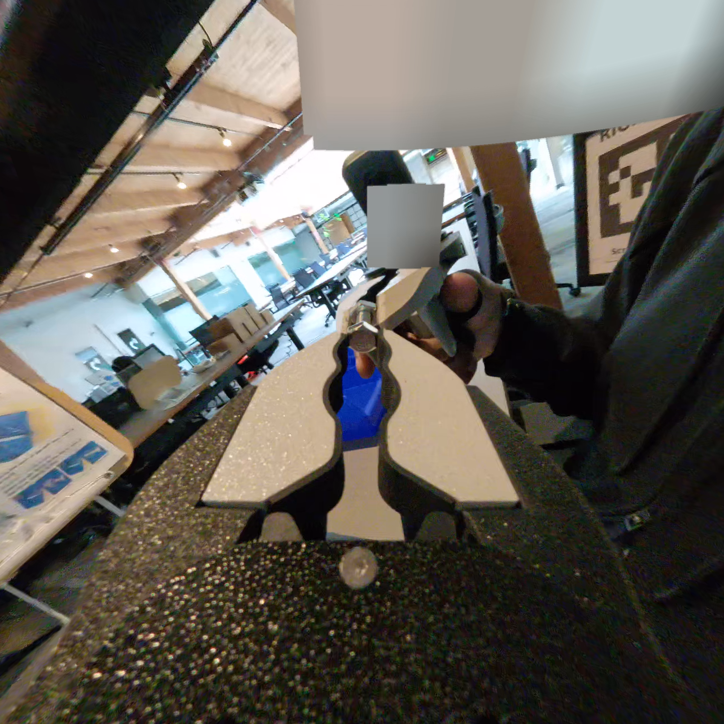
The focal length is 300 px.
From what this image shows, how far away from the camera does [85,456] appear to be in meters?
0.553

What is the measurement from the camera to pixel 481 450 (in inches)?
2.99

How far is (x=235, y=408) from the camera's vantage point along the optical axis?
0.284 ft

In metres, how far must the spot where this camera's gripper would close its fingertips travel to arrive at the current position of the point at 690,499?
0.208

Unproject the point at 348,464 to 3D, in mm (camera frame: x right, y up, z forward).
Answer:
(-22, -169, 502)

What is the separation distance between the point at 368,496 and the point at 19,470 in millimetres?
564

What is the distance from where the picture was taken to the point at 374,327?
0.138 m

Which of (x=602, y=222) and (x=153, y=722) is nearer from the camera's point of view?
(x=153, y=722)

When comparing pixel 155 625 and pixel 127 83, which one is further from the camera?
pixel 127 83

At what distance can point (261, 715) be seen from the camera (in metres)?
0.037

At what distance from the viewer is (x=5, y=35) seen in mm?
1462

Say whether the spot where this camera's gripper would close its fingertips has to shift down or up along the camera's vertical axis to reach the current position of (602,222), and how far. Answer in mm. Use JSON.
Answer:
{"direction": "up", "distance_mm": 267}

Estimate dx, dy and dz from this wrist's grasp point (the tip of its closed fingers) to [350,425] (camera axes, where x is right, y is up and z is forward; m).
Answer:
(-0.019, -0.121, 0.383)

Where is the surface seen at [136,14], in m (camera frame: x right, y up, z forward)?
(-1.231, 1.901, 1.660)

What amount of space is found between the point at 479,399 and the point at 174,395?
243.0 cm

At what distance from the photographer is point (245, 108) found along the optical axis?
440.8 cm

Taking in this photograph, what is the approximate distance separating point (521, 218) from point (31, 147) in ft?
11.002

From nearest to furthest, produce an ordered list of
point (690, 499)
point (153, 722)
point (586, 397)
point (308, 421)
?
point (153, 722), point (308, 421), point (690, 499), point (586, 397)

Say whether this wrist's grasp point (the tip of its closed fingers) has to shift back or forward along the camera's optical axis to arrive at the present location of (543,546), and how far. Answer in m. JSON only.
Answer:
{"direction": "back", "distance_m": 0.087}

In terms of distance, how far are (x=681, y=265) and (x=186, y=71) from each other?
4265mm

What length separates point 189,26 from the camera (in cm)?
165.4

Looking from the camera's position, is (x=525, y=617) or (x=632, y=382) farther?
(x=632, y=382)

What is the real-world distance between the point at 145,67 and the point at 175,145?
357.0 centimetres

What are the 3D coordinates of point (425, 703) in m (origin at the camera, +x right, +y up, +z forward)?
(0.008, -0.042, 0.038)

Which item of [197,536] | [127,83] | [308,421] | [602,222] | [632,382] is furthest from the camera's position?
[127,83]

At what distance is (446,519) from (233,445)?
0.171 feet

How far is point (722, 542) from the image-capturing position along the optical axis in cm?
15.2
